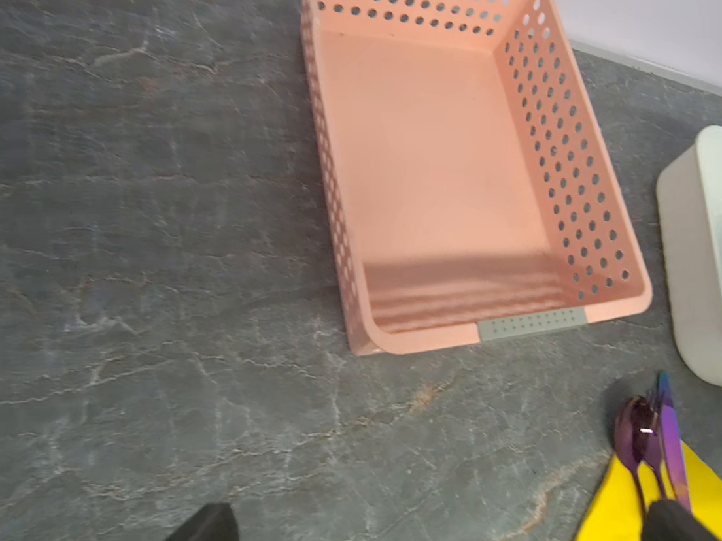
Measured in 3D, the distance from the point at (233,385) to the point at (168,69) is 22.2 cm.
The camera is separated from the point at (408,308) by 32.5 cm.
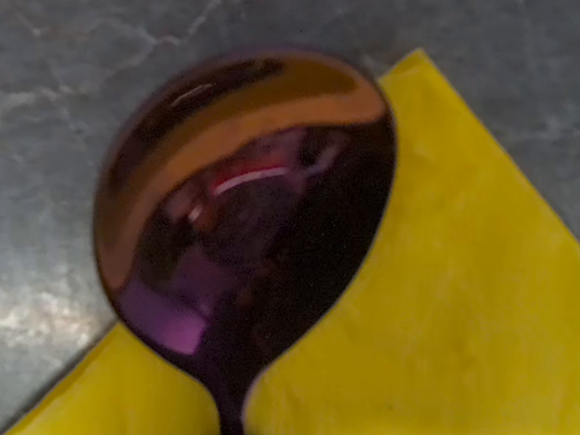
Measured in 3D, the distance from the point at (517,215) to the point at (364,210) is 2.5 cm.
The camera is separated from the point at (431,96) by 8.1 cm.
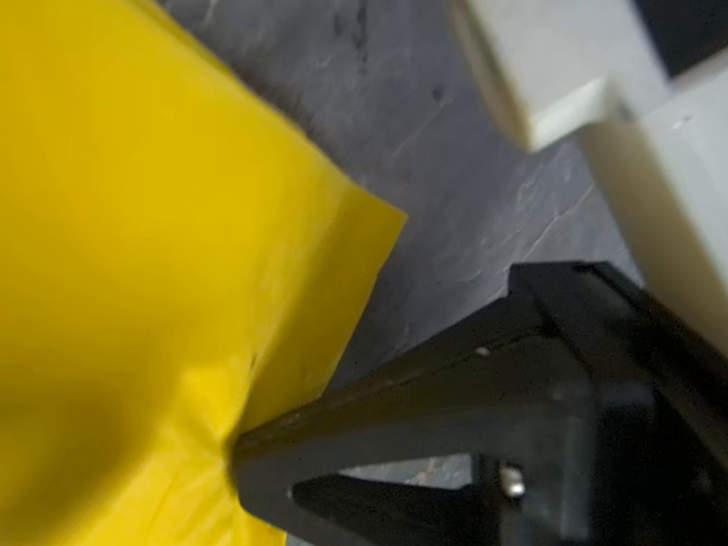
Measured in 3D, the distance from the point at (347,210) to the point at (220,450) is 6.1 cm.
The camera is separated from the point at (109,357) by 10.2 cm.
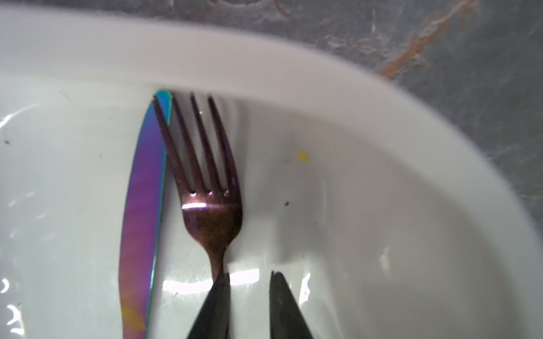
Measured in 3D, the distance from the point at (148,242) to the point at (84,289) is 4.0 cm.
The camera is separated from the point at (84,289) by 10.6 cm.
